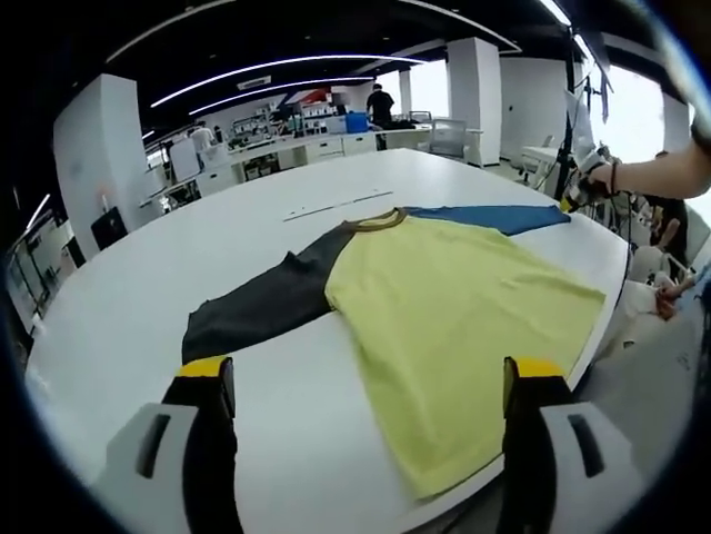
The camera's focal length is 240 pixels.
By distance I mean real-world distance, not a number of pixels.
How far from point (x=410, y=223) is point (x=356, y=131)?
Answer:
248.6 centimetres
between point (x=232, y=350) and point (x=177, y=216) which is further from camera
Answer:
point (x=177, y=216)
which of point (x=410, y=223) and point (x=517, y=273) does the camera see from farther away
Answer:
point (x=410, y=223)
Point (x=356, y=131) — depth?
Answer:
245.6 centimetres
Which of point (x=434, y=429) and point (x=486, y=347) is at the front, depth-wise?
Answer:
point (x=434, y=429)
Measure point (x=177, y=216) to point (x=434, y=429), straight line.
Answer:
107.5 centimetres
